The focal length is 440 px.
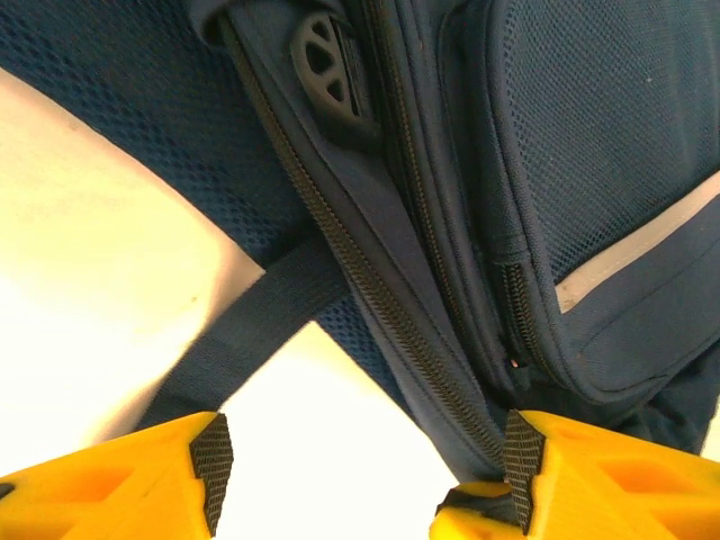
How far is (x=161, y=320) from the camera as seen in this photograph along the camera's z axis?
0.16 m

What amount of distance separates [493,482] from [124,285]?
137 millimetres

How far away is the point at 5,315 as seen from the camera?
0.13 meters

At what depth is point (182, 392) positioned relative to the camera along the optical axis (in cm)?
15.4

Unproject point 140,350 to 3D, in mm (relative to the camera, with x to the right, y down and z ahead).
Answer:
(-77, 28, 153)

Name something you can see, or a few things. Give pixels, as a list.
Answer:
- bag (608, 169)

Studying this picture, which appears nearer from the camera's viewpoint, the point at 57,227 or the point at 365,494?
the point at 57,227

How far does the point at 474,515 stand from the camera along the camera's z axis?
0.13m

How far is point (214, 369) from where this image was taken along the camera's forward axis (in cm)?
15.4

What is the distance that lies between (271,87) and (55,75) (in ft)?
0.19

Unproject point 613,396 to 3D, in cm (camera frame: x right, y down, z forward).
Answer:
(9.3, 4.7, 16.2)

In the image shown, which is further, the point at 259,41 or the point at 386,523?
the point at 386,523

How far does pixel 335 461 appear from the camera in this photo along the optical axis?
0.20 meters

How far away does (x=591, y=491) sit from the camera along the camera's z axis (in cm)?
6.0

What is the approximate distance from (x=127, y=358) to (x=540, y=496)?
13.4 cm

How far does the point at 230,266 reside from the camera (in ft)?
0.55

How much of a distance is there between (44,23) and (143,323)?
91 millimetres

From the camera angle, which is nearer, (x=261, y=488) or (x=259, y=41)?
(x=259, y=41)
